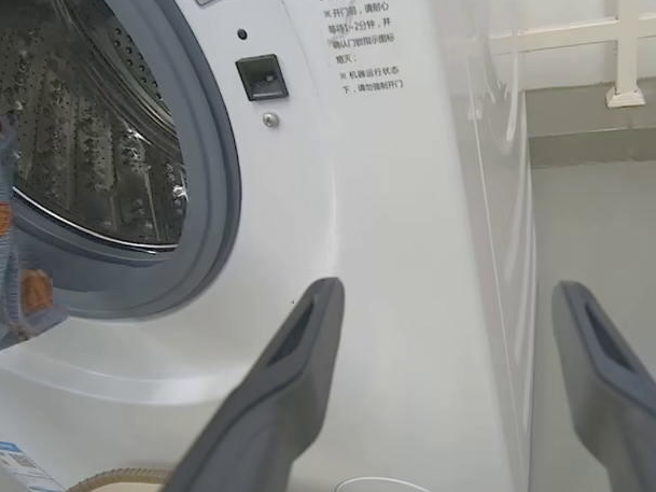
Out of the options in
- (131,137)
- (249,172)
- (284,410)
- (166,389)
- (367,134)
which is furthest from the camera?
(131,137)

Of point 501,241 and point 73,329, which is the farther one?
point 73,329

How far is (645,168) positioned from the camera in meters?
0.885

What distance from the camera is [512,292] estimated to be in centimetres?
39.3

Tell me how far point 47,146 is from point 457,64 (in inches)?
21.18

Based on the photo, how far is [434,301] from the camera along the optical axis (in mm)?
292

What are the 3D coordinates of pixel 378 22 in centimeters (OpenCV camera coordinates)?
(2.0, -9.0, 20.7)

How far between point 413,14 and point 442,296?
15.2cm

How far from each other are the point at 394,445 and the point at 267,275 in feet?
0.526

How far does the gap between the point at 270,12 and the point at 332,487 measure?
382mm

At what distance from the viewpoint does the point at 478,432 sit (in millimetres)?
354

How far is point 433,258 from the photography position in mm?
273

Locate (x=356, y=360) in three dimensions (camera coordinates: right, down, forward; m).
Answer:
(0.019, 0.074, 0.346)

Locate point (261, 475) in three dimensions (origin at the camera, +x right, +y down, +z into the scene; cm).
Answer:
(-0.8, 2.8, 6.8)

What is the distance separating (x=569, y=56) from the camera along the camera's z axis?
0.945 m

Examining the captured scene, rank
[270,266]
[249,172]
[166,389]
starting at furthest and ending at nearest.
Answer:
[166,389]
[270,266]
[249,172]

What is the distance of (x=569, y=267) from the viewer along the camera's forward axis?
735mm

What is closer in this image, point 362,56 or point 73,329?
point 362,56

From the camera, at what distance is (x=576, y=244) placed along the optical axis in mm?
773

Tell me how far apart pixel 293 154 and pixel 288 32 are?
6.5 cm

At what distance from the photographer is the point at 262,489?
0.067m

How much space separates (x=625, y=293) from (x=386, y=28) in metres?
0.619

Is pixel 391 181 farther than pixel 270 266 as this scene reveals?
No
